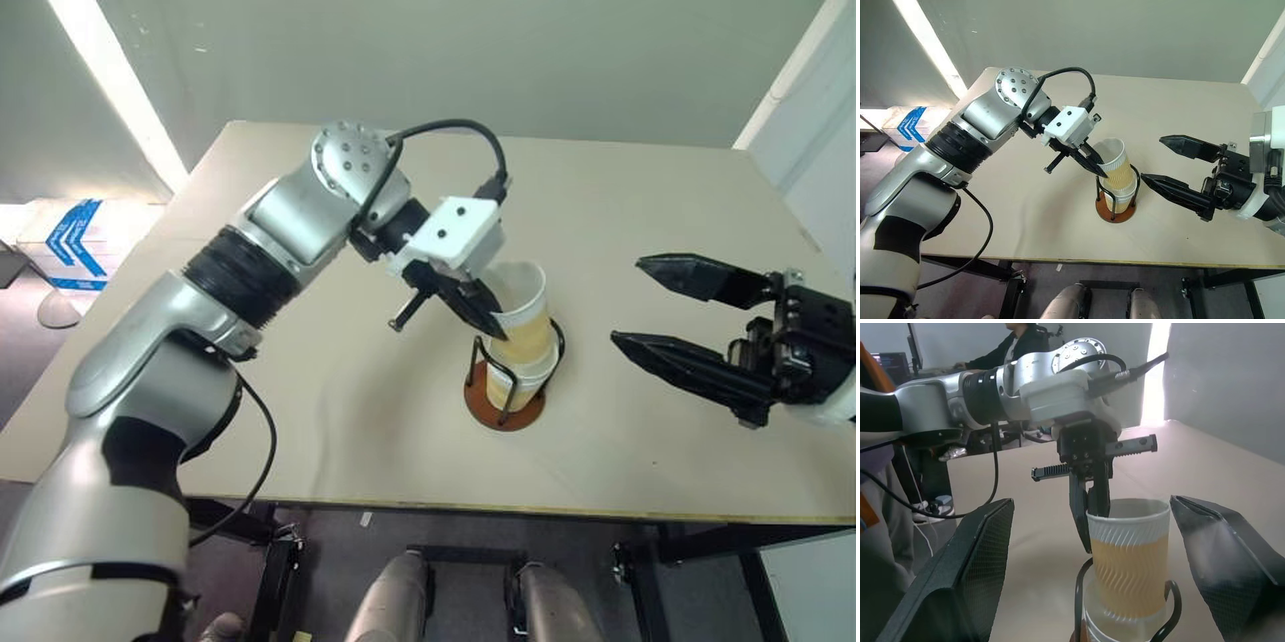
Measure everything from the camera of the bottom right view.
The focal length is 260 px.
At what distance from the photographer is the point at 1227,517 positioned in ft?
0.241

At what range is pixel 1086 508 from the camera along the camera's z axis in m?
0.246

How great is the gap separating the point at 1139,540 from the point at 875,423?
27.3 centimetres

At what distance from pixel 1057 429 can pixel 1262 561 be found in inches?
7.57

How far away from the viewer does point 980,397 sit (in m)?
0.281

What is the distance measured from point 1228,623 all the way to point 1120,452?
0.574ft

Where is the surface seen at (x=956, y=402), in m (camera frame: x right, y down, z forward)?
(-0.122, -0.086, 0.286)

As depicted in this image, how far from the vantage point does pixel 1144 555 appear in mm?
184

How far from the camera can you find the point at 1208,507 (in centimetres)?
8.1

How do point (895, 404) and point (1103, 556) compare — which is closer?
point (1103, 556)

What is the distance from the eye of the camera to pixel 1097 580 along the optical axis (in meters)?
0.211

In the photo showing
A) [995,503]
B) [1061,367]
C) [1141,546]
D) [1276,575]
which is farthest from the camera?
[1061,367]

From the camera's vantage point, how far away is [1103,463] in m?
0.237

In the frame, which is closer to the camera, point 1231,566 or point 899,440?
point 1231,566

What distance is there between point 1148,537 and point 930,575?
150 millimetres

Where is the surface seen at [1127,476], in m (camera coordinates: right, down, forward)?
(0.139, -0.010, 0.610)

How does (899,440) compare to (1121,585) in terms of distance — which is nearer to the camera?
(1121,585)

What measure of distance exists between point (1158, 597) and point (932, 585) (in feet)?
0.598

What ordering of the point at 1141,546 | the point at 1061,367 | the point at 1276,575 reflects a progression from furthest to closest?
the point at 1061,367 → the point at 1141,546 → the point at 1276,575

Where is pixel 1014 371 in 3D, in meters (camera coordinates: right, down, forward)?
(-0.056, -0.113, 0.272)

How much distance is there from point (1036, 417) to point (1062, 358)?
0.084 m

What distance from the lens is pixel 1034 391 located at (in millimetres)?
199

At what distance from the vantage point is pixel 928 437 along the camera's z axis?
0.936 ft
